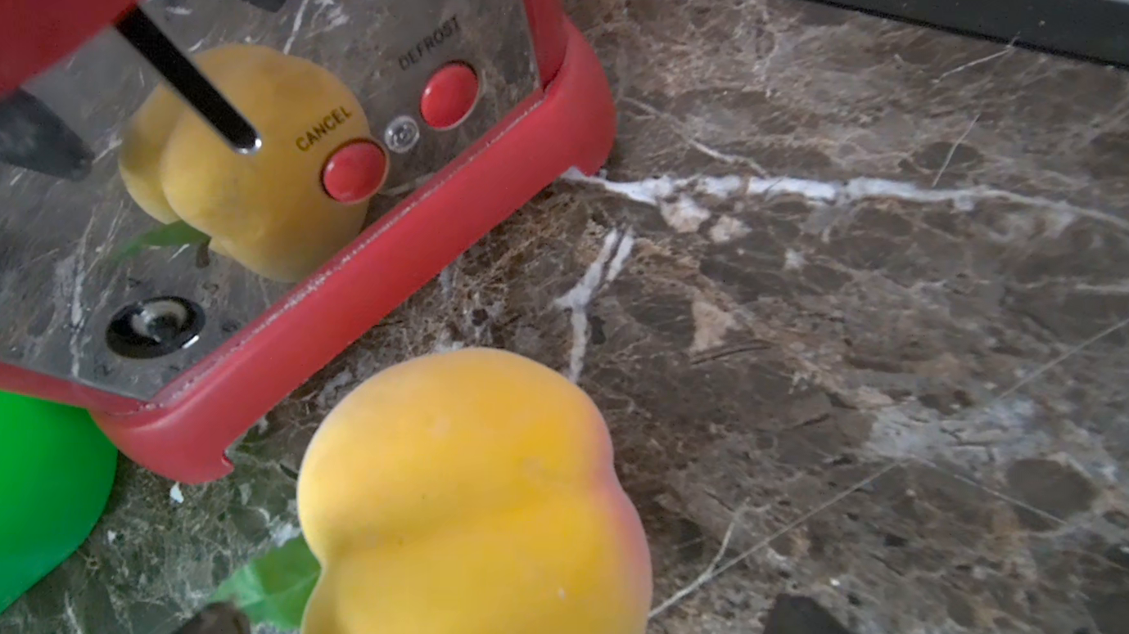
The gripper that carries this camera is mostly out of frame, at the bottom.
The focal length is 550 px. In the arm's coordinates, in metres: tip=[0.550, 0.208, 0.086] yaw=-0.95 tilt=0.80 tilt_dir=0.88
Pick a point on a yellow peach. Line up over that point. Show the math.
Yellow peach: at (474, 619)
Where the gripper would land: (510, 627)
Error right in the picture: about -0.006 m
Error up in the picture: about 0.002 m
Picture right, in the arm's axes = (cos(yaw), sin(yaw)) = (cos(-0.95), sin(-0.95)) = (0.582, -0.813)
Picture up, in the arm's axes = (-sin(yaw), cos(yaw)) = (0.813, 0.582)
Move = error right * picture right + error up * picture up = -0.006 * (0.582, -0.813) + 0.002 * (0.813, 0.582) = (-0.002, 0.006) m
New position = tip + move = (0.550, 0.208) + (-0.002, 0.006) = (0.548, 0.214) m
Distance to move = sqrt((-0.002)^2 + 0.006^2) = 0.006 m
Lined up before moving (within 0.02 m)? 0.006 < 0.02, so yes
